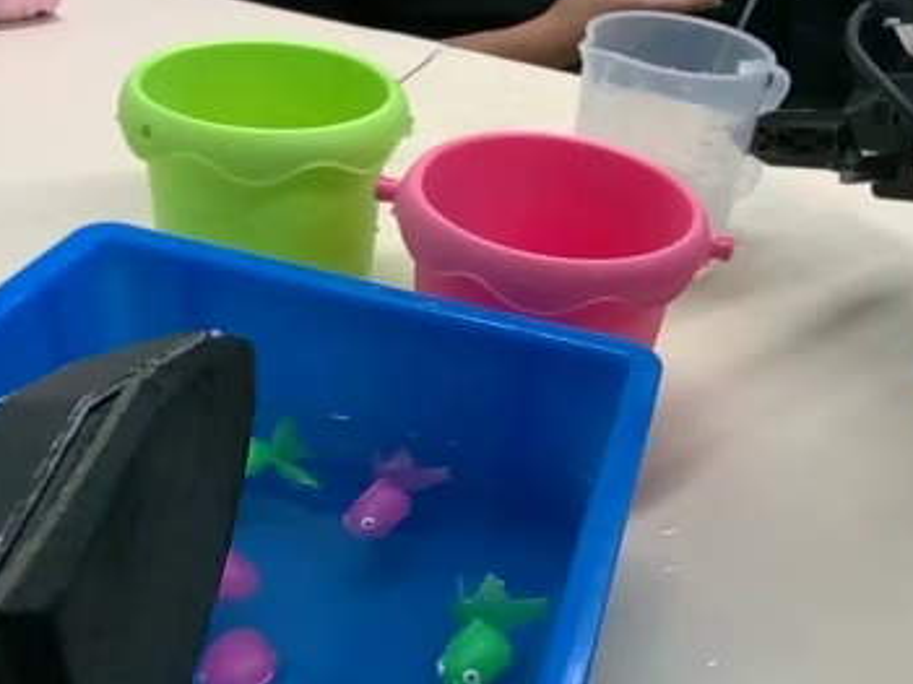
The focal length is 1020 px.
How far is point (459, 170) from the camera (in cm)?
38.7
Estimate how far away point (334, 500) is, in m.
0.32
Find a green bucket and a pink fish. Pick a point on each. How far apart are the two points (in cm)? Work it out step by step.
Green bucket: pixel (240, 175), depth ~ 36.8 cm
Pink fish: pixel (378, 508), depth ~ 30.6 cm
Offset across the image ~ 12.4 cm
Depth offset = 36.8 - 30.6 = 6.2 cm
Distance = sqrt(offset across the image**2 + depth offset**2) = sqrt(12.4**2 + 6.2**2) = 13.9 cm
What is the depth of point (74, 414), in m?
0.07
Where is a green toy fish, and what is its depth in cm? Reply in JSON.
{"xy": [477, 656], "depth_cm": 25.5}
